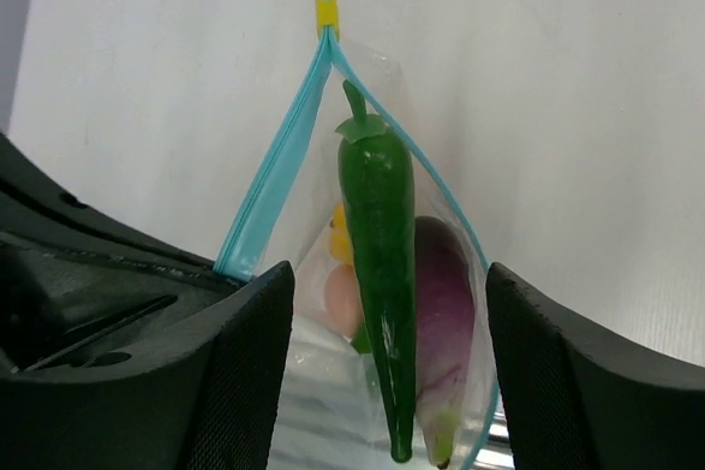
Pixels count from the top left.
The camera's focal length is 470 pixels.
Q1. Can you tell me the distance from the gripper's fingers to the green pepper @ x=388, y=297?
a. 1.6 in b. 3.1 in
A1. b

